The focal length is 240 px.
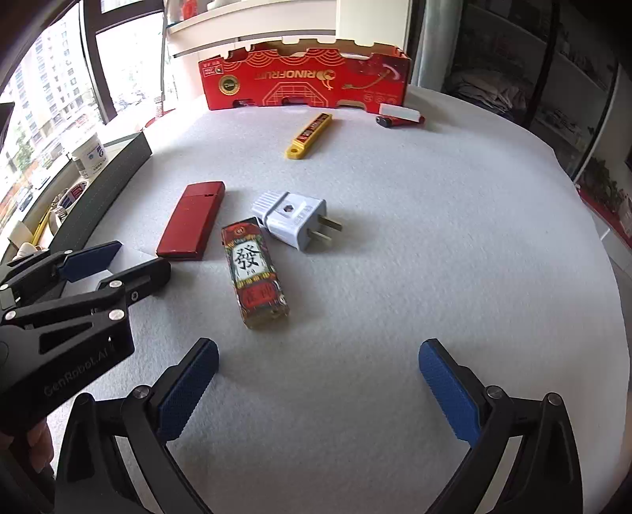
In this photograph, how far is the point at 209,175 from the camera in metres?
0.190

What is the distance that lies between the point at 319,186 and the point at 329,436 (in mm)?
164

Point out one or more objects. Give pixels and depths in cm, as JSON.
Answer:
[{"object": "mahjong-print lighter", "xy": [255, 273], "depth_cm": 12.4}, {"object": "white plug", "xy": [294, 220], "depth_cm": 13.3}]

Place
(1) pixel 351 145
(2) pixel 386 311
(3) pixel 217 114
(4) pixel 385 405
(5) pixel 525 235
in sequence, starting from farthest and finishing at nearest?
(3) pixel 217 114, (1) pixel 351 145, (5) pixel 525 235, (2) pixel 386 311, (4) pixel 385 405

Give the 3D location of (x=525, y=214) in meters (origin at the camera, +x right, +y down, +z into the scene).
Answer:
(0.205, -0.055, 0.173)

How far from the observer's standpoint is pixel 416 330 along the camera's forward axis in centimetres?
11.8

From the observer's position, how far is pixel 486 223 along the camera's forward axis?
162mm

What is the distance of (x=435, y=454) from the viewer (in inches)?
3.24

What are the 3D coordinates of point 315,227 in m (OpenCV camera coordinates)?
(-0.002, -0.025, 0.142)

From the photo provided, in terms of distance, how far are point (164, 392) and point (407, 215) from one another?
0.172 metres

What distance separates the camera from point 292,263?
0.461 feet

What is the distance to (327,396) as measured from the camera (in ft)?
0.332

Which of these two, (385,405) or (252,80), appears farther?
(252,80)

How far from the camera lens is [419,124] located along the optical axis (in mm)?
257

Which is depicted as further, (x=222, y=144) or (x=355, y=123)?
(x=355, y=123)

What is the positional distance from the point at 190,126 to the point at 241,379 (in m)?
0.332

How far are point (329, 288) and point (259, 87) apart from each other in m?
0.301

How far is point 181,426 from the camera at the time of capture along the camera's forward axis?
64mm
